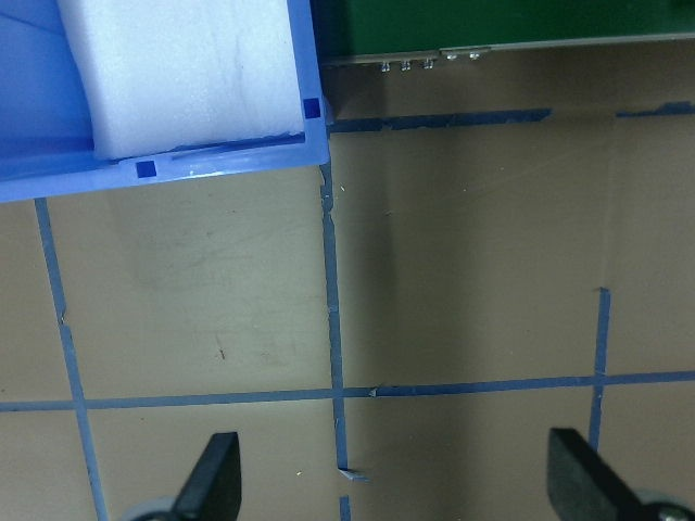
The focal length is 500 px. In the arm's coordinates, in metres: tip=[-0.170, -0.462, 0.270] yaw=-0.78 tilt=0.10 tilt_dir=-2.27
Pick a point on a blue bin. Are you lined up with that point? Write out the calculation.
Blue bin: pixel (47, 157)
Where the gripper would land: (363, 261)
Offset right in the image ~ -0.210 m
Offset up in the image ~ 0.094 m
Image right, in the arm's axes = (cos(yaw), sin(yaw)) = (cos(-0.78), sin(-0.78)) = (0.711, -0.703)
Image up, in the arm's axes = (-sin(yaw), cos(yaw)) = (0.703, 0.711)
Move = offset right * image right + offset up * image up = -0.210 * (0.711, -0.703) + 0.094 * (0.703, 0.711) = (-0.083, 0.214) m
New position = tip + move = (-0.170, -0.462) + (-0.083, 0.214) = (-0.253, -0.248) m
Length of the move = sqrt((-0.083)**2 + 0.214**2) = 0.230 m
Lined up (within 0.02 m)? 0.230 >= 0.02, so no
